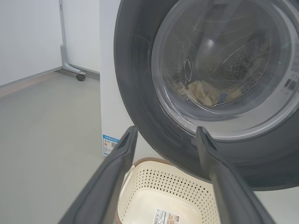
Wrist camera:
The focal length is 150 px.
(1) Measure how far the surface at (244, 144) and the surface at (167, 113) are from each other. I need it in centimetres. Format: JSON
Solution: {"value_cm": 22.8}
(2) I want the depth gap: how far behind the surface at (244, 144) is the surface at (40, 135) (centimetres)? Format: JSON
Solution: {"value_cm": 37.7}
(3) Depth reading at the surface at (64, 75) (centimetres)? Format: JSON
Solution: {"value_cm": 131.0}
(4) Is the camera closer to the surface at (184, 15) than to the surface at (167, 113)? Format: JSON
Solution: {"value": true}
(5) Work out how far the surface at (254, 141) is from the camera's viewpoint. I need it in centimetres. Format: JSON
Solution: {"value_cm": 37.3}
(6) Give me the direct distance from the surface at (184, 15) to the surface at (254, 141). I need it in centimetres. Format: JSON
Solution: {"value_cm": 35.7}
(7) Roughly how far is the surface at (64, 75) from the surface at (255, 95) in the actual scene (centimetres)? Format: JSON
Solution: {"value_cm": 138.0}
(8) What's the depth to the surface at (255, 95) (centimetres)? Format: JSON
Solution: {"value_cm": 35.7}
